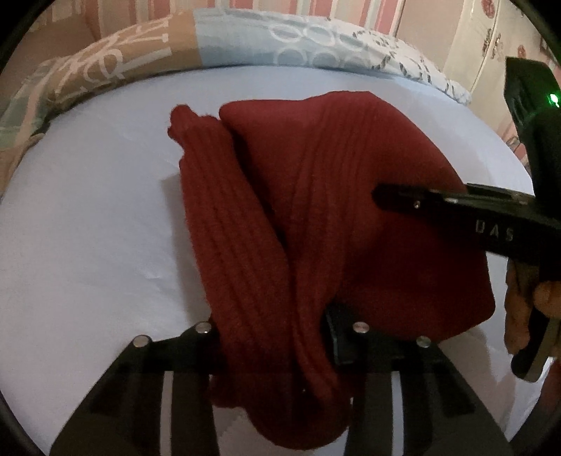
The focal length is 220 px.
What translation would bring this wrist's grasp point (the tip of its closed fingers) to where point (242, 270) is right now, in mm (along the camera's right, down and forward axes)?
(-17, -17, -33)

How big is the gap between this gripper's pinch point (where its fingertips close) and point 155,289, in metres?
0.098

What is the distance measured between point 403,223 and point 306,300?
0.086 meters

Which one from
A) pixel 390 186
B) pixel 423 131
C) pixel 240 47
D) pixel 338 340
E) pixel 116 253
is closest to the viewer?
pixel 338 340

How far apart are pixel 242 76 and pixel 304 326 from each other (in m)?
0.500

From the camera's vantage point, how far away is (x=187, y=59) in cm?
39.0

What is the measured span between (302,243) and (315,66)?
606 millimetres

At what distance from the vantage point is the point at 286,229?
0.384ft

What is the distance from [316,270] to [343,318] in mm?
28

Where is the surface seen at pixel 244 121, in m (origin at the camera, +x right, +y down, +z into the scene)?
(-0.029, -0.087, 0.156)

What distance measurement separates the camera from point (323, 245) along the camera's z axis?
11.2cm

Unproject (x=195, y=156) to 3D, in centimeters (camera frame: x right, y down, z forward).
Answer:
(-5.5, -4.8, 12.7)

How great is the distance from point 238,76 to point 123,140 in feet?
0.973

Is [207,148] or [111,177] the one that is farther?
[111,177]

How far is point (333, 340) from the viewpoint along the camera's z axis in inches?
2.97

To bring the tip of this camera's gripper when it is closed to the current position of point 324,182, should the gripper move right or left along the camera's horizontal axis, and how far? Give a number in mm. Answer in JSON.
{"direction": "right", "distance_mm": 27}

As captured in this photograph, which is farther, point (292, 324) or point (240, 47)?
point (240, 47)

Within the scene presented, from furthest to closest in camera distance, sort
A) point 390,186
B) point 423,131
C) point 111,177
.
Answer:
point 423,131 > point 111,177 > point 390,186

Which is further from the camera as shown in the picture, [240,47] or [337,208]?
[240,47]

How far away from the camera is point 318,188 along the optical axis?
0.124m

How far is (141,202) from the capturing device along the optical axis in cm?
18.6

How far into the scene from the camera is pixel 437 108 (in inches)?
18.56

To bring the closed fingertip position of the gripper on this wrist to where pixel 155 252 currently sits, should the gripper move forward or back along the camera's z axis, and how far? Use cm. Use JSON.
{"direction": "forward", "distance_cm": 2.9}

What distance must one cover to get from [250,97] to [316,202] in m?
0.307

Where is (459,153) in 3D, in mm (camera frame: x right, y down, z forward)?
(399, -173, 335)

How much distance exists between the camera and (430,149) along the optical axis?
0.137 m

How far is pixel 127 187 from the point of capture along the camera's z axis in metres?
0.195
